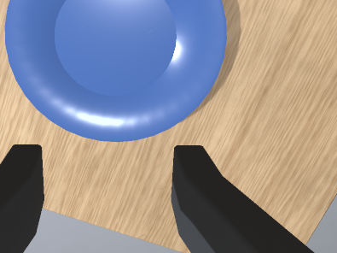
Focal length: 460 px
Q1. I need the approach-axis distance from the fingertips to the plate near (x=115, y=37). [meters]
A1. 0.248 meters.

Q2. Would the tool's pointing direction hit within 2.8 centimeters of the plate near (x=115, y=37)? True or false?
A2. True.

